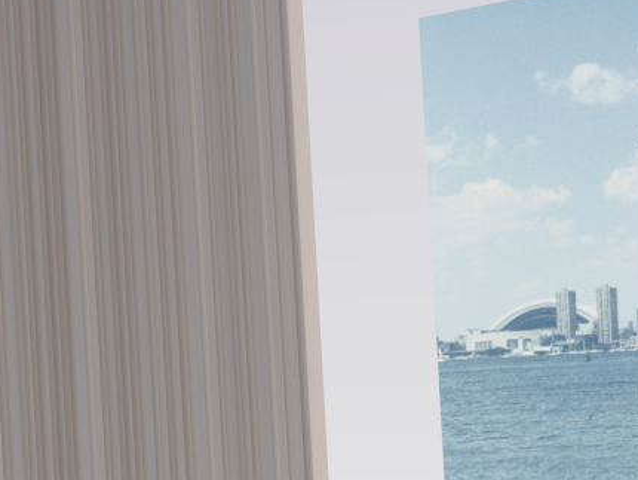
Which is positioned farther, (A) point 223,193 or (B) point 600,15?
(B) point 600,15

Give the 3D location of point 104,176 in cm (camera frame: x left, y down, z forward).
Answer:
(38, -11, 235)

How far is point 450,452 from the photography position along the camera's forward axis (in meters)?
33.2

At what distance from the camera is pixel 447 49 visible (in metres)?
33.9

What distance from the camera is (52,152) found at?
2323mm

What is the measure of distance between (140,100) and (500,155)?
31160mm

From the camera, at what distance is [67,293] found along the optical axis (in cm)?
230

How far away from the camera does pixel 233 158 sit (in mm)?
2358

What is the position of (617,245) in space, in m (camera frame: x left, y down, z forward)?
(-7.00, 0.17, 31.61)

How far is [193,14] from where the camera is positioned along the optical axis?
2370 mm

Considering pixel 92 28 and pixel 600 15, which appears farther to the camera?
pixel 600 15

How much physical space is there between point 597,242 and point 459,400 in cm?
514

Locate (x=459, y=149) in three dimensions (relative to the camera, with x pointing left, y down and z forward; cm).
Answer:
(-348, -223, 3356)

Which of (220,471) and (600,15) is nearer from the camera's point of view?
(220,471)

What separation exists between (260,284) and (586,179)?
99.9ft

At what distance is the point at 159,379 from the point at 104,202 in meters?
0.33

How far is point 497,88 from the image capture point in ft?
109

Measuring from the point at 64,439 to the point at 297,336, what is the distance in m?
0.45

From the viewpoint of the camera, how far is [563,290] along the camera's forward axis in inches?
1265

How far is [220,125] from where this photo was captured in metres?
2.37

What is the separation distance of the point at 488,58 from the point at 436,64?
136 cm
